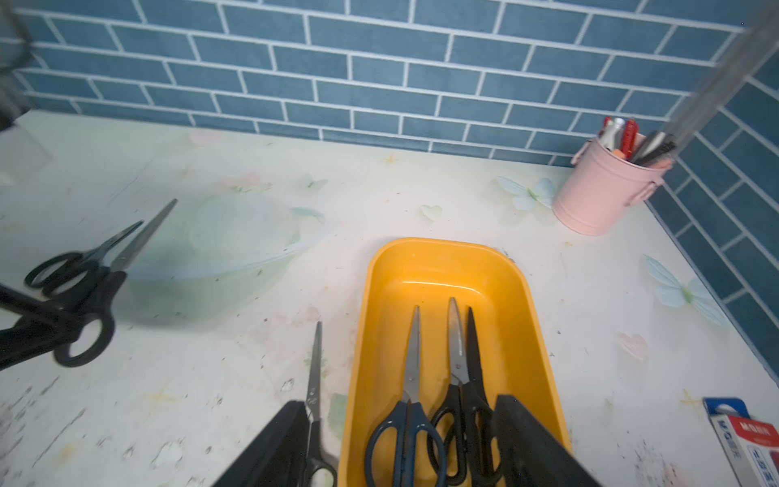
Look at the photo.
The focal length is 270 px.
Break down the path from the hand to the long scissors @ <407, 418> into its three gripper-frame parts. -> Right 0.012 m; down 0.151 m; forward 0.098 m.
fingertips to the large black-handled scissors @ <85, 296>, forward component along the approach axis only? -> 0.089 m.
Does the large black-handled scissors @ <85, 296> appear on the right-hand side relative to the gripper? Yes or no? -> No.
